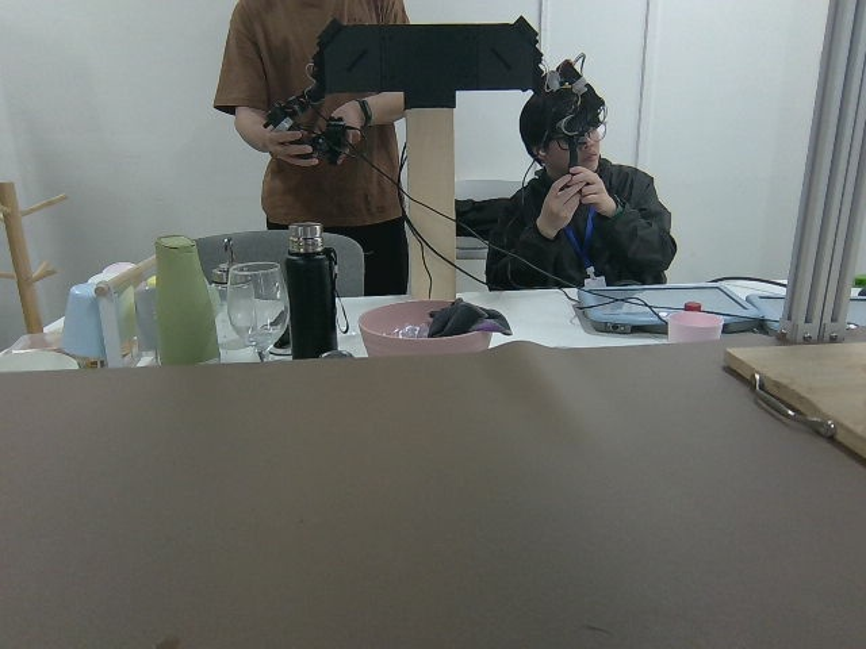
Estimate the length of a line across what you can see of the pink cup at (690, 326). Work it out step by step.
True size ≈ 7.1 cm
Endpoints: (669, 326), (721, 326)
Apparent size = 721 - 669 = 52 px
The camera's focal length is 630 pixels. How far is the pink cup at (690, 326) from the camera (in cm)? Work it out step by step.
Distance = focal length * true size / apparent size = 630 * 7.1 / 52 = 86.0 cm
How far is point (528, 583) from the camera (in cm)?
36.4
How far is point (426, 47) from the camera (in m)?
1.192
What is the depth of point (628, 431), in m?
0.541
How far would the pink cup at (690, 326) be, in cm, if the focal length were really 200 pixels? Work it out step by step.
Distance = focal length * true size / apparent size = 200 * 7.1 / 52 = 27.3 cm
